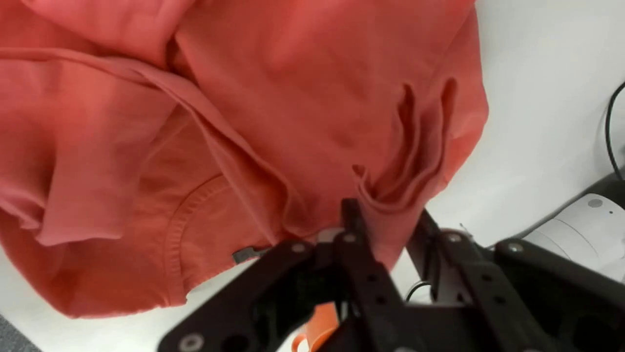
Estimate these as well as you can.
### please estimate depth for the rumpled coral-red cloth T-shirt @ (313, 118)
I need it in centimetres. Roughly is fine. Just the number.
24

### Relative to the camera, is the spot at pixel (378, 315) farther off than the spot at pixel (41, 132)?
No

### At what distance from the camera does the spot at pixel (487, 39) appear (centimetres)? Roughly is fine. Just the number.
29

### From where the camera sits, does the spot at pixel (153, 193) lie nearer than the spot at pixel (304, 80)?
No

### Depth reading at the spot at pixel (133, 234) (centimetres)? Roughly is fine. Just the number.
28

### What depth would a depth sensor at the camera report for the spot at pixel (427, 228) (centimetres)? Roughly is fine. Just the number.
14

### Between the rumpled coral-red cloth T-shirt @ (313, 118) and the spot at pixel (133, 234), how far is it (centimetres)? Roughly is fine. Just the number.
17

